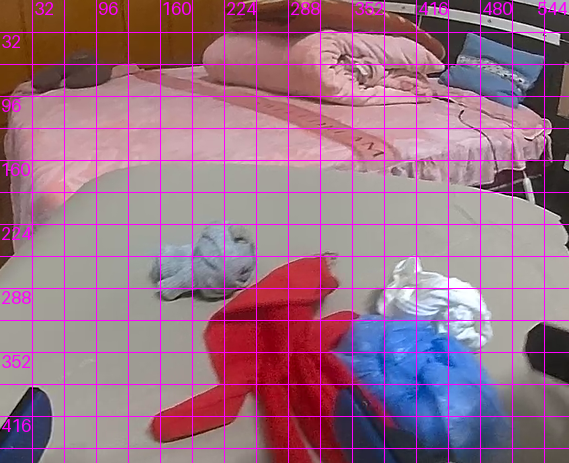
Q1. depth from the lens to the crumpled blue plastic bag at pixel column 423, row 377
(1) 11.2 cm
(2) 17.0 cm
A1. 2

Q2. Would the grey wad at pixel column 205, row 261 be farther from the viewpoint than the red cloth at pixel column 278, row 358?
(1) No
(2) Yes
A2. 2

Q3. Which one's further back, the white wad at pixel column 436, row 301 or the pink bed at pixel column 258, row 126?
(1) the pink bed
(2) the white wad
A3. 1

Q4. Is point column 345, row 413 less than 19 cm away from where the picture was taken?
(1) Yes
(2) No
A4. 1

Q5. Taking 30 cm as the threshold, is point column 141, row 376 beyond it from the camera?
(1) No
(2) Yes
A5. 1

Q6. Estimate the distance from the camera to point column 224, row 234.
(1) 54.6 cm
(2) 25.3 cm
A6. 2

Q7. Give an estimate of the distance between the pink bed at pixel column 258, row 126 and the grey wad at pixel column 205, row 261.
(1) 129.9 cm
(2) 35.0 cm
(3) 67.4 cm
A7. 3

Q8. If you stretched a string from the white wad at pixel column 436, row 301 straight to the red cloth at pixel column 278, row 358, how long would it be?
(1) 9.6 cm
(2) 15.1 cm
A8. 1

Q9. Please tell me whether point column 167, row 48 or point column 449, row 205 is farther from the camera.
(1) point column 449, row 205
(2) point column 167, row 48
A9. 2

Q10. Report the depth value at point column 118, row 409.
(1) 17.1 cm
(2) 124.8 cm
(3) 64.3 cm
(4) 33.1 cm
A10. 1

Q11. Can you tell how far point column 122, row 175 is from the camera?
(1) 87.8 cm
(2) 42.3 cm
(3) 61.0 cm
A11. 2

